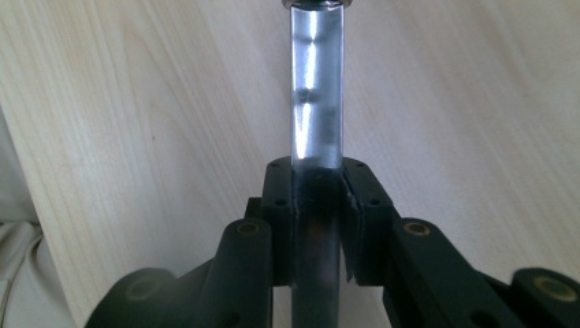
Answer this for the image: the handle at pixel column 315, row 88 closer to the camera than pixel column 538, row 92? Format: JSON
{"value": true}

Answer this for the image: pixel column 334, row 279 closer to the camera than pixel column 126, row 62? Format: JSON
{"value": true}

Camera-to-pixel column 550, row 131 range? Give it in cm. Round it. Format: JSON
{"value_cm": 12}

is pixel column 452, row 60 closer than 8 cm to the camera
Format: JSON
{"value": false}

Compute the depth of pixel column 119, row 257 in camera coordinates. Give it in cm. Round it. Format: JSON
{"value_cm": 13}

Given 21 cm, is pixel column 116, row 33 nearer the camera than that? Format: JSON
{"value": true}

